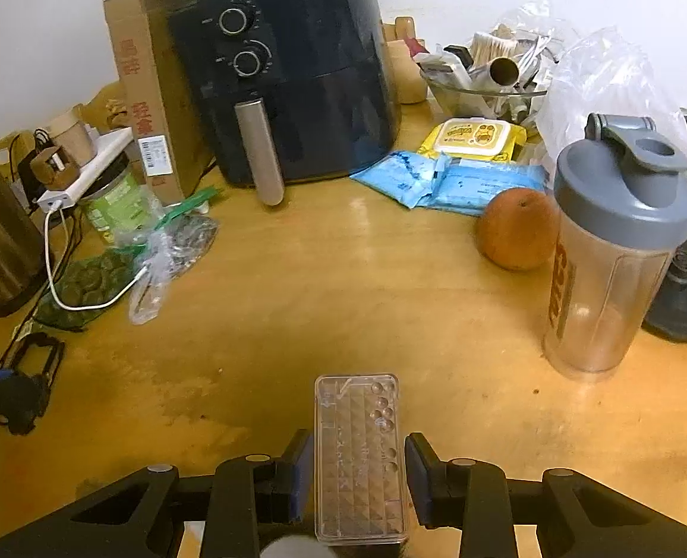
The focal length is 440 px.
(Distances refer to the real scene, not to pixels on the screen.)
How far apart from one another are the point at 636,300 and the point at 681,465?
140 mm

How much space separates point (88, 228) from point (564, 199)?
2.421 feet

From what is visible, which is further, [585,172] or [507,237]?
[507,237]

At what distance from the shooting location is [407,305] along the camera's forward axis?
41.0cm

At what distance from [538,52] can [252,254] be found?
425mm

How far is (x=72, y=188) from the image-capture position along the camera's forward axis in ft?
1.577

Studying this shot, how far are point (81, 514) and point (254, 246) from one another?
1.561 ft

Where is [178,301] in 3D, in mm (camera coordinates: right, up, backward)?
(-188, -22, -486)

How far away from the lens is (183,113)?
57.8 cm

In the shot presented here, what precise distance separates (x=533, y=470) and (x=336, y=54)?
46.7 centimetres

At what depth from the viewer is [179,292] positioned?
49.7 centimetres

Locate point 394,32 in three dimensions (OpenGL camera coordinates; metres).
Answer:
(0.086, 0.442, -0.706)

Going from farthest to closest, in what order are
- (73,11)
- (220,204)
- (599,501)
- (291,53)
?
(73,11)
(220,204)
(291,53)
(599,501)

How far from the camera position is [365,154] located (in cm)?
56.7

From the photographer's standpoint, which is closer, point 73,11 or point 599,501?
point 599,501

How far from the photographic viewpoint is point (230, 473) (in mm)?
86

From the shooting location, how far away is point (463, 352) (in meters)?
0.361

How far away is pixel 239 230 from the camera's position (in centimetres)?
55.8

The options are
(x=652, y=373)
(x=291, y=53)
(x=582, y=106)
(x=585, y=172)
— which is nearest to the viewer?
(x=585, y=172)

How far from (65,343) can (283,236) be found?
31.0 centimetres

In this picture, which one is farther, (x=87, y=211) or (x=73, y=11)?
(x=73, y=11)

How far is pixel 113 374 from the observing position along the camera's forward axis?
0.429 metres

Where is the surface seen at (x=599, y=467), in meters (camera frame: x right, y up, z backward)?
(0.185, -0.131, -0.261)
